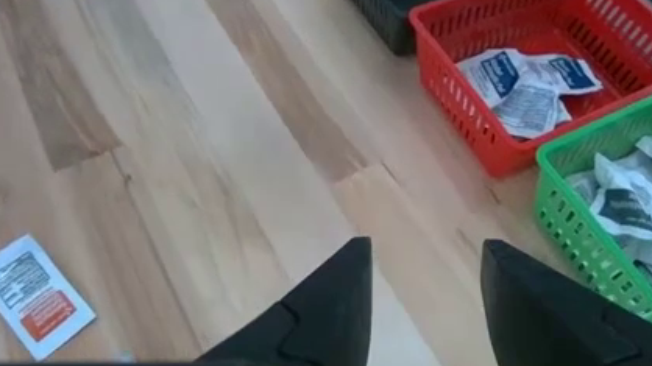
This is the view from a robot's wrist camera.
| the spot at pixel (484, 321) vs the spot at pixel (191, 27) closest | the spot at pixel (484, 321) |
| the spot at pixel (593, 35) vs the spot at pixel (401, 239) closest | the spot at pixel (401, 239) |
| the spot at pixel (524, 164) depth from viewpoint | 28.6 cm |
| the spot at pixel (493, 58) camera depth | 32.7 cm |
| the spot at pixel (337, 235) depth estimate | 28.7 cm |
